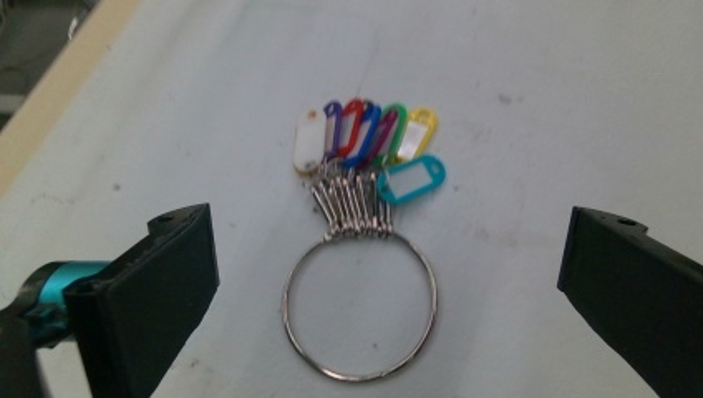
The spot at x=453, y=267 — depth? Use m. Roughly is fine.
~0.21 meters
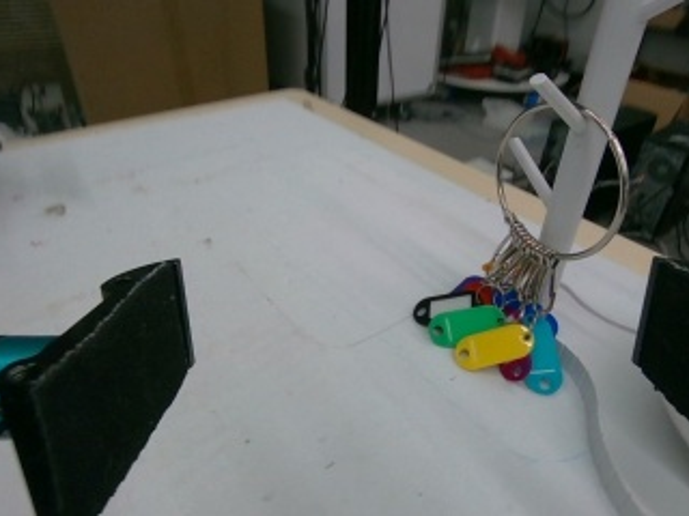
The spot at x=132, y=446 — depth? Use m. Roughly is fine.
~0.07 meters
